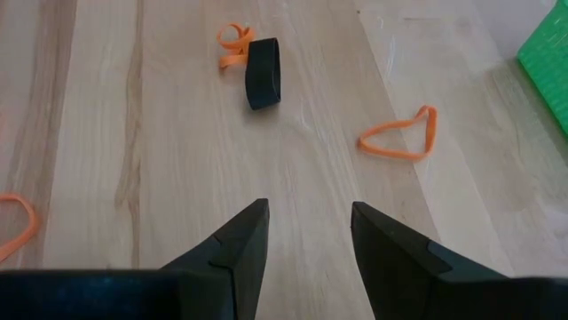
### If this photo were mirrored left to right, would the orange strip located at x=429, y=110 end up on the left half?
yes

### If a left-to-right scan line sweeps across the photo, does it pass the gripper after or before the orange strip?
before

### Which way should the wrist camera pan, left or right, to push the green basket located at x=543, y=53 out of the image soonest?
left

